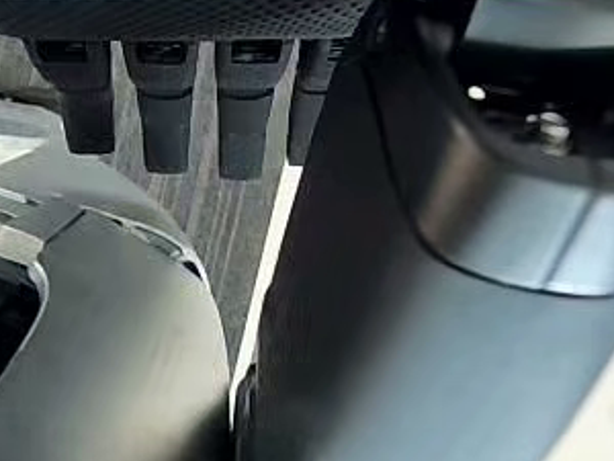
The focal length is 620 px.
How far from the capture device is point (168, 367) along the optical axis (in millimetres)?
129

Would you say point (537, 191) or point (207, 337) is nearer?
point (537, 191)

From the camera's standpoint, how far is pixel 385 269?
66 millimetres

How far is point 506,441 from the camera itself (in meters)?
0.078

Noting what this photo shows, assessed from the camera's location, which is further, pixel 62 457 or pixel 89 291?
pixel 89 291

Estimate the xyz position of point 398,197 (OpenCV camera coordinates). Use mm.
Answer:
(9, -3, 62)

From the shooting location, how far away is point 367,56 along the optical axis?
65 millimetres

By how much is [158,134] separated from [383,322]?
0.122 meters

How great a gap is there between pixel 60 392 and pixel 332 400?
5.2 cm

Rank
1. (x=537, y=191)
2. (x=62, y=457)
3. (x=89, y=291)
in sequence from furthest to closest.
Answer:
(x=89, y=291), (x=62, y=457), (x=537, y=191)

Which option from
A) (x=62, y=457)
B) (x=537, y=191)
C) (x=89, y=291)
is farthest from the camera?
(x=89, y=291)

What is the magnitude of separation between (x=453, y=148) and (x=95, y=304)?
97 mm

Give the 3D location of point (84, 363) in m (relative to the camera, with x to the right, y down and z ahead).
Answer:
(-0.041, 0.025, 0.113)

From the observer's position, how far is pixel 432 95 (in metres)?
0.057

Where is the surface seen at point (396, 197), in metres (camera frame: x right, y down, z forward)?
(0.008, -0.003, 0.063)

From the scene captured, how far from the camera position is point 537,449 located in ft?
0.262

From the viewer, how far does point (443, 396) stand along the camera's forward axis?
73mm

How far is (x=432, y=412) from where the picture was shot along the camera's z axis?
76 millimetres

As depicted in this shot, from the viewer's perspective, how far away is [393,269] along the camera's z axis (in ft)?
0.215

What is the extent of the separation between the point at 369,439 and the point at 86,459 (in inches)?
1.87

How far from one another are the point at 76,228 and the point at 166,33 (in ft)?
0.281

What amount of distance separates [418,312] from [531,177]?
0.018 meters
